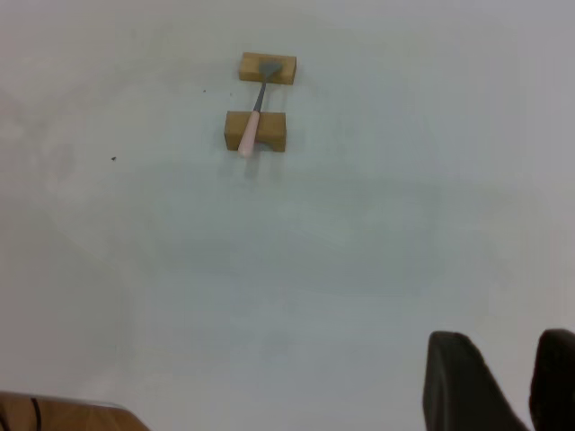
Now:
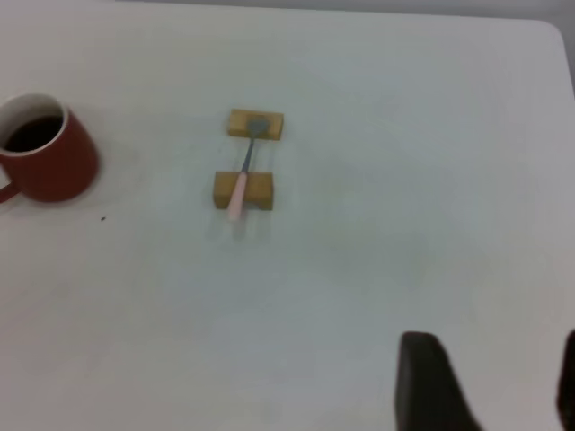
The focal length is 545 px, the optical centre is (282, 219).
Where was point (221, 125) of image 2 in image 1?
[232, 69]
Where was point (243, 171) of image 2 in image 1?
[255, 110]
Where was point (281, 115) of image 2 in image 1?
[294, 58]
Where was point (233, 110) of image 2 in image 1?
[244, 54]
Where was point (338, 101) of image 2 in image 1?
[353, 45]
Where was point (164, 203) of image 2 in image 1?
[174, 144]
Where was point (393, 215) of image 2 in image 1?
[409, 156]
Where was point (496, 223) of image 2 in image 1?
[517, 164]
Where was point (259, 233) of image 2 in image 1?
[271, 173]
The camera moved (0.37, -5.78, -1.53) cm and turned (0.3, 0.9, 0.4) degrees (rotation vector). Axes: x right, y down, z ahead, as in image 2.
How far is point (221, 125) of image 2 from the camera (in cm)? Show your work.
In image 1: (232, 69)
Lens distortion: small
Without the rotation = (232, 69) rotated by (-0.3, -0.9, -0.4) degrees = (222, 72)
Disparity in y = 72 − 125 = -53 px
Pixels from centre = 72 − 219 = -147 px
Depth = (focal length × move down − pixels from centre × move ahead) / disparity = (545 × (-5.78) − (-147) × (-1.53)) / (-53) = (-3150.1 − 224.91) / (-53) = -3375.01 / (-53) = 63.7 cm
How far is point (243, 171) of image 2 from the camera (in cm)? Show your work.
In image 1: (255, 110)
Lens distortion: small
Without the rotation = (255, 110) rotated by (-0.3, -0.9, -0.4) degrees = (246, 113)
Disparity in y = 113 − 171 = -58 px
Pixels from centre = 113 − 219 = -106 px
Depth = (focal length × move down − pixels from centre × move ahead) / disparity = (545 × (-5.78) − (-106) × (-1.53)) / (-58) = (-3150.1 − 162.18) / (-58) = -3312.28 / (-58) = 57.1 cm
